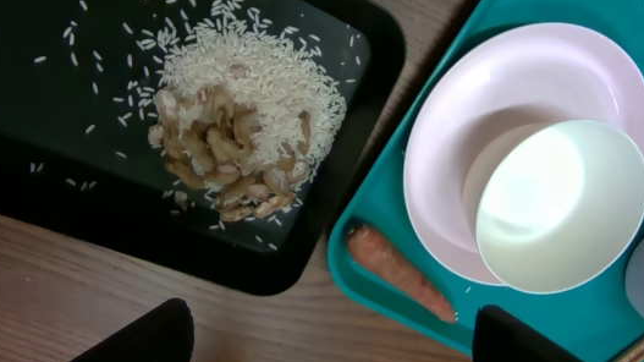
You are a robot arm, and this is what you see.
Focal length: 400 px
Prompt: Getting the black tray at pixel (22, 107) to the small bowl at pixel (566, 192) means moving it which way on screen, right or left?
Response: right

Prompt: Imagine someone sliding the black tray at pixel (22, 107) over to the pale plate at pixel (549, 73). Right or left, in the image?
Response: right

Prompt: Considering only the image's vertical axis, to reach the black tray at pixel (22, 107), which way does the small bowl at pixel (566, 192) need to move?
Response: up

